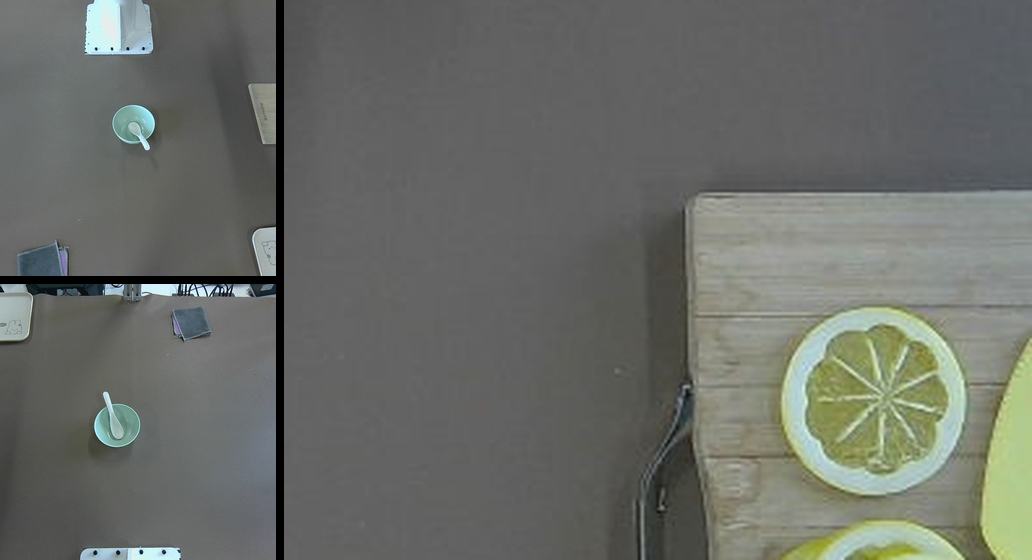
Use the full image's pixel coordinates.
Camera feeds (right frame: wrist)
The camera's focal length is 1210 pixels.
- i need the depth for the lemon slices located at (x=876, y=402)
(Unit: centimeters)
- Roughly 39 centimeters from the viewpoint.
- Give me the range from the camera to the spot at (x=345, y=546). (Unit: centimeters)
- Its depth is about 38 centimeters.
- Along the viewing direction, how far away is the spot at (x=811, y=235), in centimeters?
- Roughly 40 centimeters.
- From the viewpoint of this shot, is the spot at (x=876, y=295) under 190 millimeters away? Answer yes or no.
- no
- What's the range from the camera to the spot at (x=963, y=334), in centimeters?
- It's about 40 centimeters away.
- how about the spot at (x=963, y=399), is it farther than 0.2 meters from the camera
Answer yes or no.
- yes
